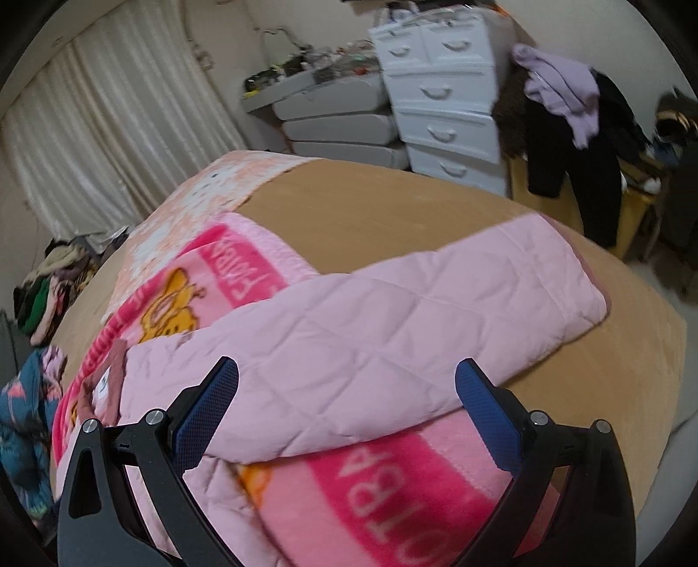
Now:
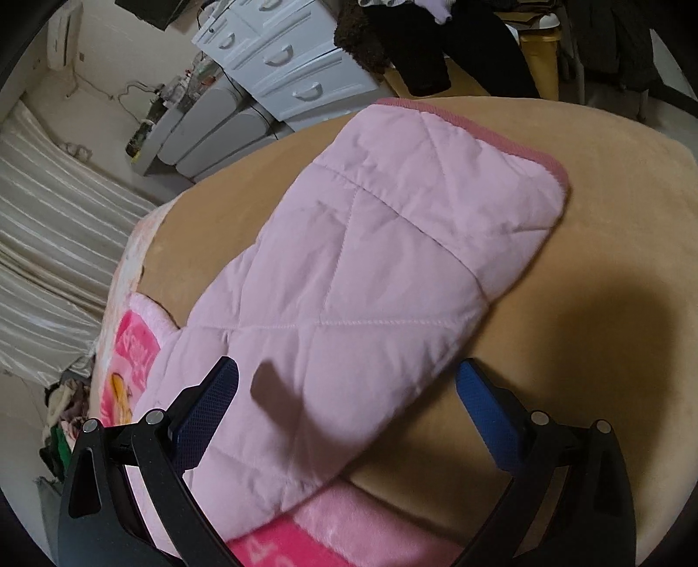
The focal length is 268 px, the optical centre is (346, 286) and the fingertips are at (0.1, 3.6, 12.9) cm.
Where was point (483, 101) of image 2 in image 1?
[588, 244]
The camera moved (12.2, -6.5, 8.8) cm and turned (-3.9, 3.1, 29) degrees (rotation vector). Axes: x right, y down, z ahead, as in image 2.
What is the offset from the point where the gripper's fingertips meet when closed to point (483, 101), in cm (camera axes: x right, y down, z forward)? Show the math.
In image 1: (588, 244)
Lens distortion: too large to triangulate
Depth by eye ≈ 14.6 cm
Right of the camera ≈ 10.3 cm
Down from the camera ≈ -13.9 cm
Offset = (right, down, depth) − fingertips = (10.3, -13.9, 14.6) − (0.1, 3.6, 12.9) = (10.2, -17.5, 1.7) cm
Between the fingers? no
